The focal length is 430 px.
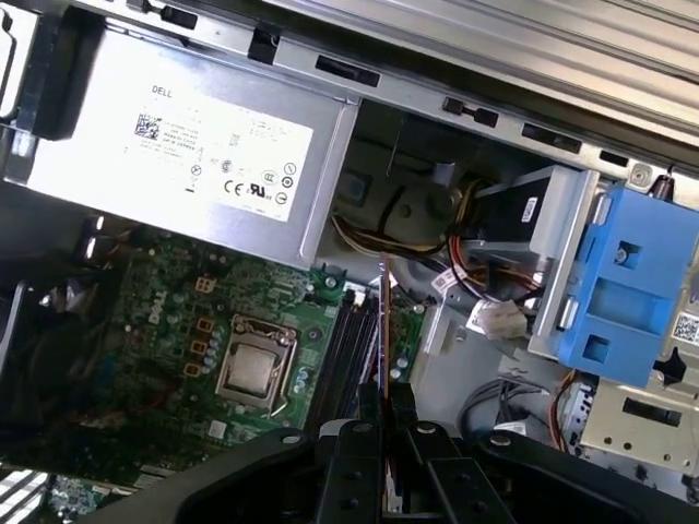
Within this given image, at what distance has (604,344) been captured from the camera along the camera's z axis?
7.63 inches

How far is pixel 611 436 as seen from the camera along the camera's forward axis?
0.659 feet

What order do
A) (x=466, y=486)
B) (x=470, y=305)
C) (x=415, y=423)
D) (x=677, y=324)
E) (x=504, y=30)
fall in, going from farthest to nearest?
(x=470, y=305)
(x=677, y=324)
(x=504, y=30)
(x=415, y=423)
(x=466, y=486)

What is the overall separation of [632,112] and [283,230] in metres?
0.16

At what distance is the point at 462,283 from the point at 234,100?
0.687ft

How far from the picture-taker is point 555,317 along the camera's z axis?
0.645 feet

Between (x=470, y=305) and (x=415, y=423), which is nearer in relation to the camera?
(x=415, y=423)

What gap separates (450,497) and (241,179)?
0.498 ft

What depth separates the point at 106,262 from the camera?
293mm

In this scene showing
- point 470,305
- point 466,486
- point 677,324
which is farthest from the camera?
point 470,305

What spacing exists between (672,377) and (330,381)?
0.717 feet

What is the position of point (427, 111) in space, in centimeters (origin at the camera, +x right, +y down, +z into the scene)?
(3.3, -6.6, 18.3)

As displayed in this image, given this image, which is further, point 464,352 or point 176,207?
point 464,352

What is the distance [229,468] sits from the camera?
0.303 feet

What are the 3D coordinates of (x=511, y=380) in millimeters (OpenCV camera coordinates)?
(115, 81, 305)

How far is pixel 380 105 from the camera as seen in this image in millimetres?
198

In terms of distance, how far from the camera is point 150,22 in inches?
6.89

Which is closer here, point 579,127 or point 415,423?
point 415,423

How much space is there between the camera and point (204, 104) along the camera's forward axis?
7.38 inches

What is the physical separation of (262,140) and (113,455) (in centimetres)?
24.5

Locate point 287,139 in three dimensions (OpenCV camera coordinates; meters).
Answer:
(-0.027, -0.056, 0.190)

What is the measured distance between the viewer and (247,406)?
1.108 feet

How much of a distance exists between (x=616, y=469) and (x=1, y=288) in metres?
0.39
